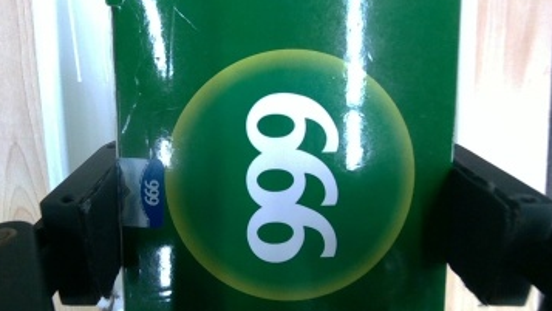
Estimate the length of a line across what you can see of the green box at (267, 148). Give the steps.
Physical size: about 7.5 cm
Edges: (119, 148), (450, 148)
Apparent size = 450 - 119 = 331 px
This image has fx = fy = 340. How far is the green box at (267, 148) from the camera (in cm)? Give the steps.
Distance = focal length * physical size / apparent size = 340 * 7.5 / 331 = 7.7 cm
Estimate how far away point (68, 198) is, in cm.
6.5
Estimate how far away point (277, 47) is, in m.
0.071
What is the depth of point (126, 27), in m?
0.070
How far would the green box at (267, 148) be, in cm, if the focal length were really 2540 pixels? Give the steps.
Distance = focal length * physical size / apparent size = 2540 * 7.5 / 331 = 57.6 cm
